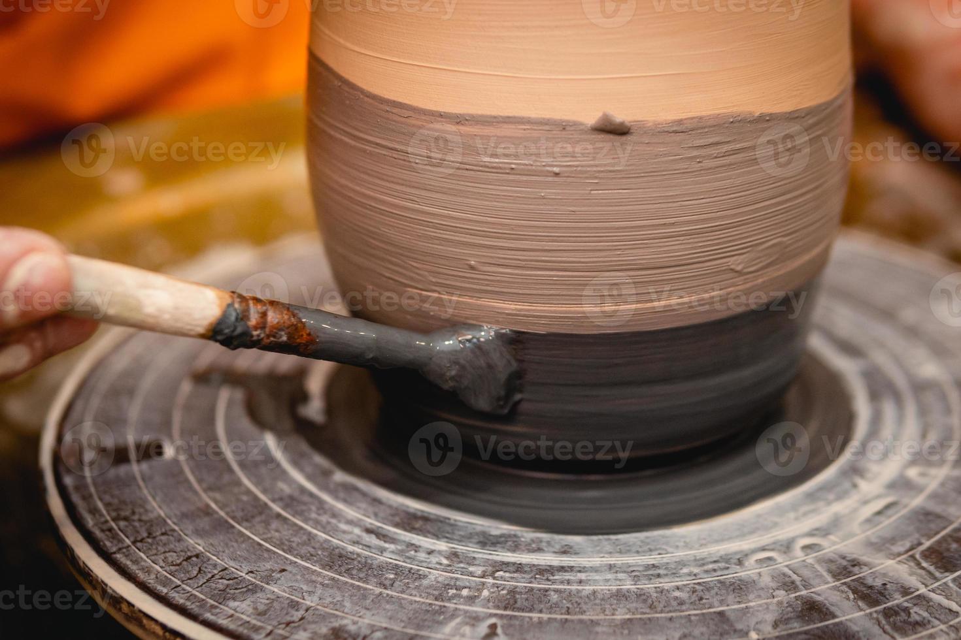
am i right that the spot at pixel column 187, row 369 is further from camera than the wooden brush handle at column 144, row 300 yes
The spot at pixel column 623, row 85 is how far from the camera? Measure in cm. 33.3 cm
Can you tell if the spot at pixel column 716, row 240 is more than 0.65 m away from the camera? no
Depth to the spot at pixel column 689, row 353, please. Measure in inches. 14.4 in
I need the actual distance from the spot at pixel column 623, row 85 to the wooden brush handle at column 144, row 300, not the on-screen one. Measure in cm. 13.3 cm
